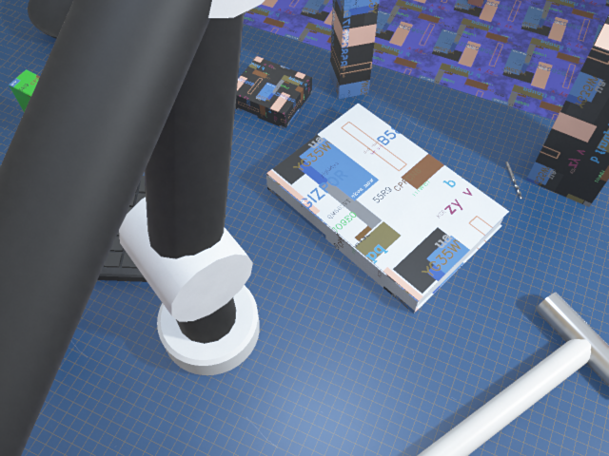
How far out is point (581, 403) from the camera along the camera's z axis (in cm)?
58.3

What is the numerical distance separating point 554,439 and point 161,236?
0.399m

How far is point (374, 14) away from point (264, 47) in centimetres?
20.1

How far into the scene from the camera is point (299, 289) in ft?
2.125

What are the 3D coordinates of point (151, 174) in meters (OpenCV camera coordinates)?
(-0.097, -0.034, 0.395)

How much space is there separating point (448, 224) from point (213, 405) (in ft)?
0.983

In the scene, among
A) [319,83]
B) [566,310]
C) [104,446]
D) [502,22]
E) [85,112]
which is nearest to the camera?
[85,112]

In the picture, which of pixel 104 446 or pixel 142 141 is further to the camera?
pixel 104 446

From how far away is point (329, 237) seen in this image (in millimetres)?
670

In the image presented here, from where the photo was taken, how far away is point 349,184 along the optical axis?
0.682m

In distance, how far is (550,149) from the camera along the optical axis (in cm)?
66.5

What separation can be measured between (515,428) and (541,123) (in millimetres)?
383

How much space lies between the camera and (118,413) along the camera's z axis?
1.904 ft

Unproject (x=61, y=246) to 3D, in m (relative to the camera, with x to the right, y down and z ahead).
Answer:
(-0.100, 0.008, 0.256)

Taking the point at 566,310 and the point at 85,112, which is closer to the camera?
the point at 85,112

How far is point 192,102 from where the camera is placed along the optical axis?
339mm

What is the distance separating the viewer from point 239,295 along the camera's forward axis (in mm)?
605
